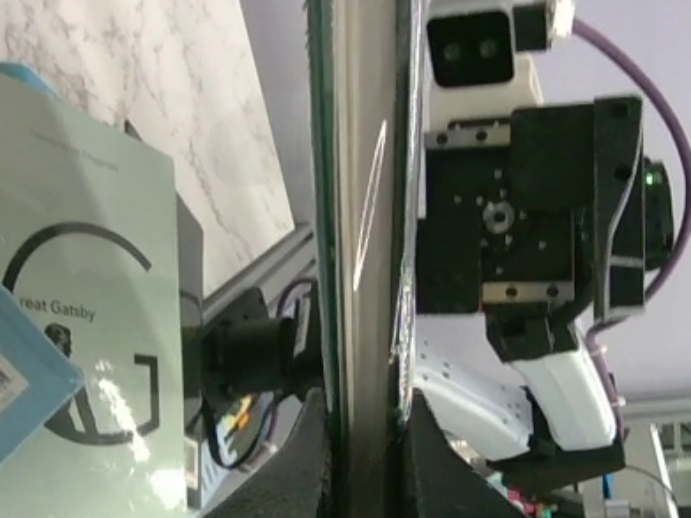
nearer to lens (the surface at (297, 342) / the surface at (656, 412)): The surface at (297, 342)
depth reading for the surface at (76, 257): 325 millimeters
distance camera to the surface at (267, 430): 642 millimeters
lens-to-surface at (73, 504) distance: 292 millimeters
